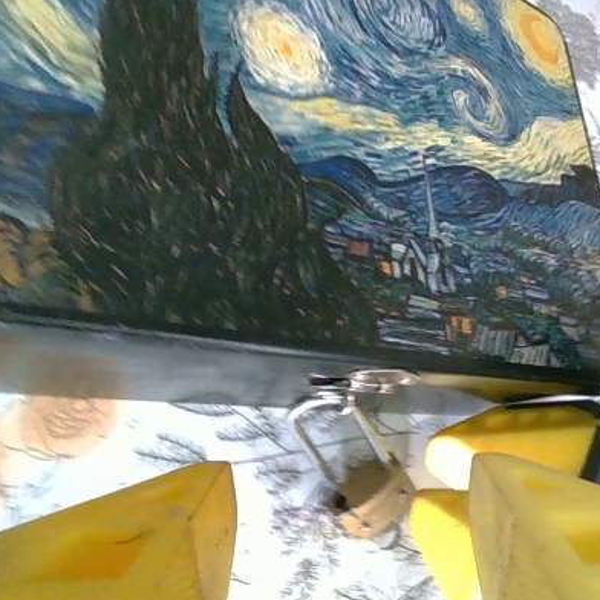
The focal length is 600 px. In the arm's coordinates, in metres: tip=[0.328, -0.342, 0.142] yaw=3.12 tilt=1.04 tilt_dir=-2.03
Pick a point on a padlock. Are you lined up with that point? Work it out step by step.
Padlock: at (377, 496)
Going straight down, the gripper lands at: (244, 503)
Gap right in the image ~ 0.081 m
Gap up in the image ~ 0.009 m
Image right, in the arm's axes = (cos(yaw), sin(yaw)) = (cos(3.12), sin(3.12)) = (-1.000, 0.022)
Image up, in the arm's axes = (-sin(yaw), cos(yaw)) = (-0.022, -1.000)
Move = gap right * image right + gap up * image up = 0.081 * (-1.000, 0.022) + 0.009 * (-0.022, -1.000) = (-0.081, -0.007) m
Goal = tip + move = (0.328, -0.342) + (-0.081, -0.007) = (0.247, -0.349) m
Length of the move = sqrt((-0.081)**2 + (-0.007)**2) = 0.081 m
Lined up (within 0.02 m)? 0.081 >= 0.02, so no
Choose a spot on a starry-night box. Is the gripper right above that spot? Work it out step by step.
Starry-night box: at (230, 130)
Going straight down, the gripper lands at: (244, 503)
Gap right in the image ~ -0.011 m
Gap up in the image ~ 0.088 m
Image right, in the arm's axes = (cos(yaw), sin(yaw)) = (cos(3.12), sin(3.12)) = (-1.000, 0.022)
Image up, in the arm's axes = (-sin(yaw), cos(yaw)) = (-0.022, -1.000)
Move = gap right * image right + gap up * image up = -0.011 * (-1.000, 0.022) + 0.088 * (-0.022, -1.000) = (0.009, -0.088) m
Goal = tip + move = (0.328, -0.342) + (0.009, -0.088) = (0.337, -0.430) m
Length of the move = sqrt(0.009**2 + (-0.088)**2) = 0.088 m
Lined up (within 0.02 m)? 0.088 >= 0.02, so no
